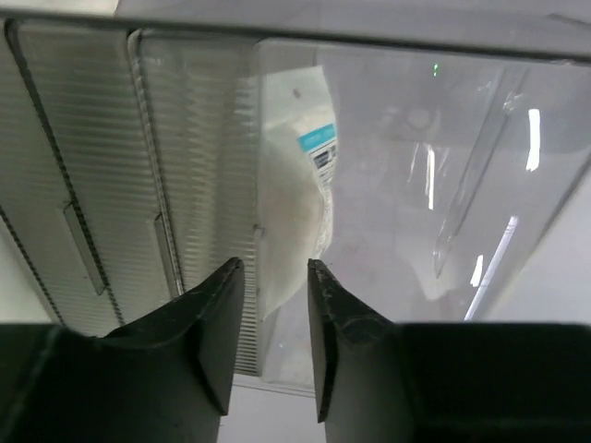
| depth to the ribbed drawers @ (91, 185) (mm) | 191 |
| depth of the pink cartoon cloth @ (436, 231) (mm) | no pink cartoon cloth in view |
